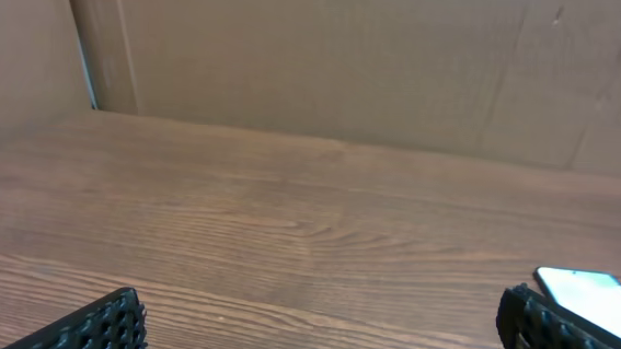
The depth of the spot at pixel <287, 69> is 609 mm.
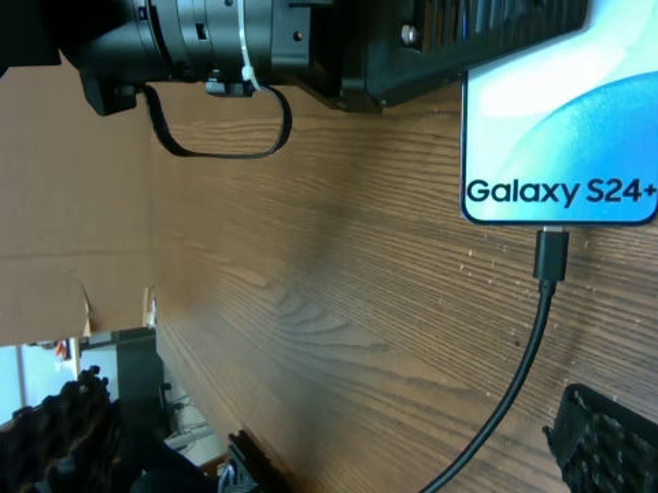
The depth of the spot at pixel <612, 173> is 173 mm.
